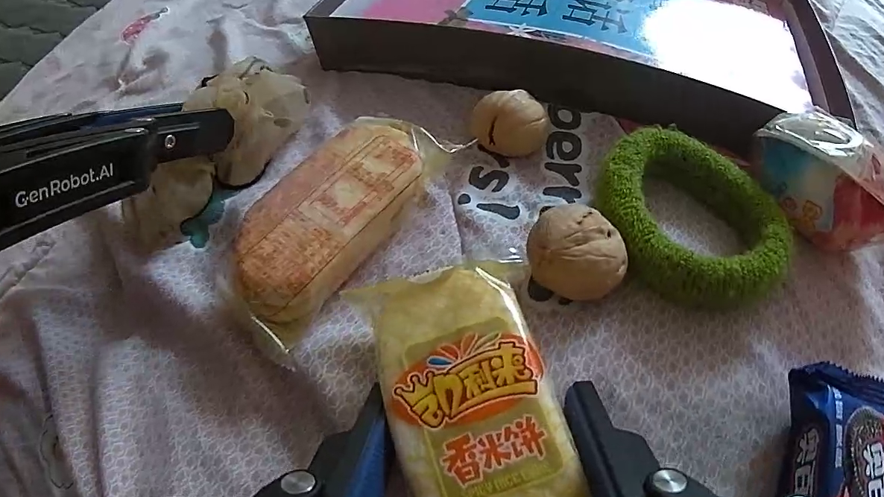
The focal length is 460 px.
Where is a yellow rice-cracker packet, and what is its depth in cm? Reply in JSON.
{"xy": [483, 427], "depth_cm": 9.8}
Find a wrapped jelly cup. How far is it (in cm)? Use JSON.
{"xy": [824, 181], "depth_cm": 13.6}
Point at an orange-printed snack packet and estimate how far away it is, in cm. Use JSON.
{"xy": [326, 218], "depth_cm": 14.1}
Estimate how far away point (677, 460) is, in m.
0.12
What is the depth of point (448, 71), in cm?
21.9
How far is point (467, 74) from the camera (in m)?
0.22
